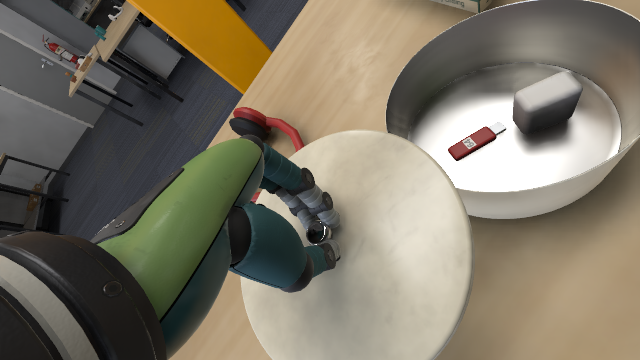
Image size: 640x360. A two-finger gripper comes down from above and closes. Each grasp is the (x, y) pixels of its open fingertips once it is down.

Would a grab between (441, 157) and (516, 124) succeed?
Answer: No

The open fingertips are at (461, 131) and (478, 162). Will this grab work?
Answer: Yes

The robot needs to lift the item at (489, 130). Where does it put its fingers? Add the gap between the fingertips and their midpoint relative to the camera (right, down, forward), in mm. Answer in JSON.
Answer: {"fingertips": [[461, 126], [487, 162]], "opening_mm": 57, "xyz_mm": [178, -42, 293]}

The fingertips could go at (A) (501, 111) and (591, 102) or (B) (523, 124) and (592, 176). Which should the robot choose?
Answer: A

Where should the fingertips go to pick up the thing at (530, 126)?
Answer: [[517, 88], [575, 133]]

